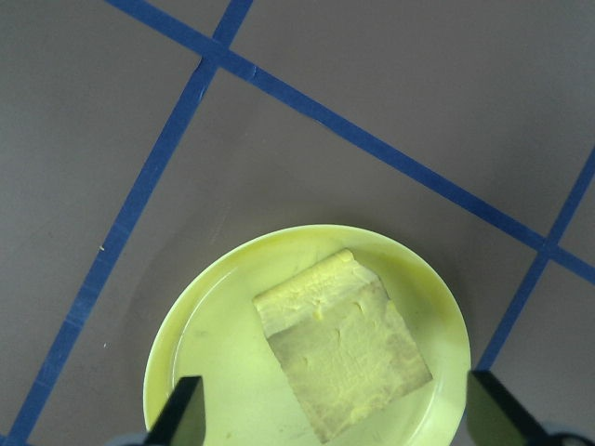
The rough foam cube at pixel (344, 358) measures 6 centimetres across.
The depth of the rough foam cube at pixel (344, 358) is 19 centimetres.
